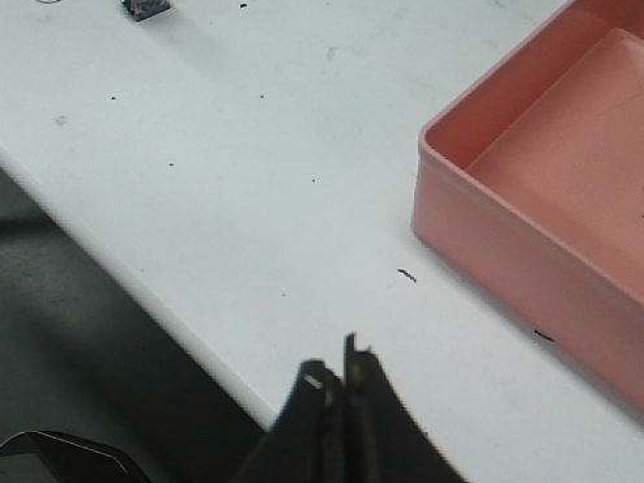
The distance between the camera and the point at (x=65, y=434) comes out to 111.1 cm.
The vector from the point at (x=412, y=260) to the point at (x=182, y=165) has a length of 18.4 cm.
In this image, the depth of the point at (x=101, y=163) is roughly 47.6 cm.
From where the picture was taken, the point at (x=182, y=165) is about 48.0 cm away.
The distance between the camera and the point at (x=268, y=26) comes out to 55.6 cm.
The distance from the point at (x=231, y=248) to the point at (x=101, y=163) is 12.1 cm.
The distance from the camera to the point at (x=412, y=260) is 44.9 cm.
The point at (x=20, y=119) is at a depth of 49.2 cm.
